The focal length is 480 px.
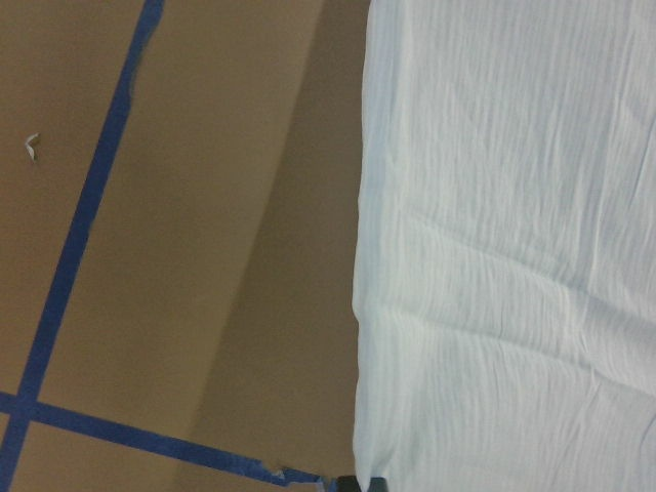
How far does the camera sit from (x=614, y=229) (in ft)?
0.861

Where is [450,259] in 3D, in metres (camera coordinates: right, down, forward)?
(0.064, 0.006, 0.252)

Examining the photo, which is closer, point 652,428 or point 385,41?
point 385,41

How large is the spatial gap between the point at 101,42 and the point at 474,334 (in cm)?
24.1

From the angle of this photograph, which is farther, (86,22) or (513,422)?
(513,422)

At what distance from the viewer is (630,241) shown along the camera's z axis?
26.3 cm

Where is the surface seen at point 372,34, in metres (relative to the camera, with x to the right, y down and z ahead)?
(0.023, -0.110, 0.245)

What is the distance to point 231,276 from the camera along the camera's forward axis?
0.793 feet

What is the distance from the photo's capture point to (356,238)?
0.812 feet

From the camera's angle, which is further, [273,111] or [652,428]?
[652,428]

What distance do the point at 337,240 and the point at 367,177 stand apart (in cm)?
3.6

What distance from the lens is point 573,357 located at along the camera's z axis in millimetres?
261

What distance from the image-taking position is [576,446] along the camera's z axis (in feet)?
0.858

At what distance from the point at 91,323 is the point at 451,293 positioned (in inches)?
7.20

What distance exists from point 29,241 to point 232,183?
4.01 inches

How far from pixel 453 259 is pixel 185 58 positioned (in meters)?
0.171

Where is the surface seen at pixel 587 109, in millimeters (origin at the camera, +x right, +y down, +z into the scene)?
(142, -76, 260)

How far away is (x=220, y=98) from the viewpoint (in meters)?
0.240

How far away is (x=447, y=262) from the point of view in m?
0.251

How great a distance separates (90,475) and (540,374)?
0.782 feet

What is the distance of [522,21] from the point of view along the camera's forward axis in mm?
256
